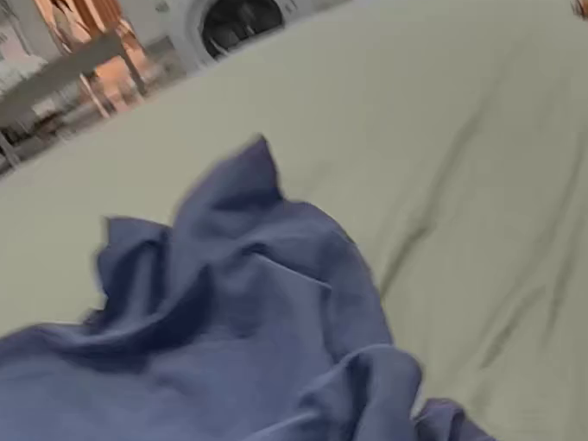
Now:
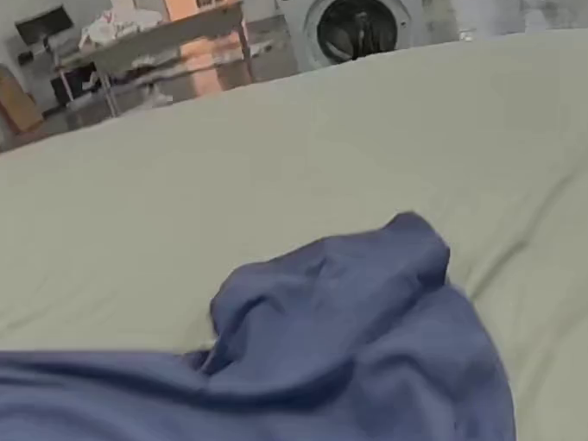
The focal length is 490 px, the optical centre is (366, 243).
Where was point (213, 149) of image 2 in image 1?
[83, 188]
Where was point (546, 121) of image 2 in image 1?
[442, 65]
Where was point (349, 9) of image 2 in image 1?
[232, 8]
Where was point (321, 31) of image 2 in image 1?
[206, 35]
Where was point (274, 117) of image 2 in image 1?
[145, 136]
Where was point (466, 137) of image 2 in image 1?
[349, 106]
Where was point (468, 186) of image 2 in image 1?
[354, 164]
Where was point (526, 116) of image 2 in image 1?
[417, 66]
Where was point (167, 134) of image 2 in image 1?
[43, 181]
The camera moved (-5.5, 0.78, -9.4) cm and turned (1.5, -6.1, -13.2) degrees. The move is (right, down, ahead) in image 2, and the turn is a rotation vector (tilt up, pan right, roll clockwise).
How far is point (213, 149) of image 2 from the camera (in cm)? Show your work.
Same point in image 1: (83, 188)
Lens distortion: too large to triangulate
Estimated depth ~ 71.0 cm
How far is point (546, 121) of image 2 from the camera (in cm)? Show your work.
Same point in image 1: (442, 65)
Lens distortion: too large to triangulate
Estimated depth ~ 56.3 cm
